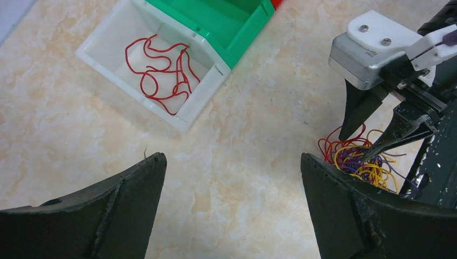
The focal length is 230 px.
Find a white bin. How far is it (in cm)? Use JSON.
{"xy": [135, 21], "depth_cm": 36.1}
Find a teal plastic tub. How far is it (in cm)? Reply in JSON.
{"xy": [229, 21], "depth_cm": 39.9}
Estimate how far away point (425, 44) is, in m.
0.149
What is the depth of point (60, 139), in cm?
38.0
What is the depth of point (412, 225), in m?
0.056
